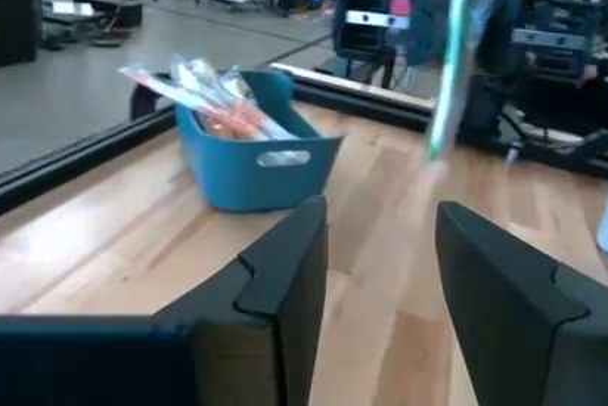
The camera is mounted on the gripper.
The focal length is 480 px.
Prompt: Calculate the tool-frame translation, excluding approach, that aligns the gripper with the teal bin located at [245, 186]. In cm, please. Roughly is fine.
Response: 9cm left, 12cm down

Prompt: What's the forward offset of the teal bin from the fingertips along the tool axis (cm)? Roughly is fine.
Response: 29cm

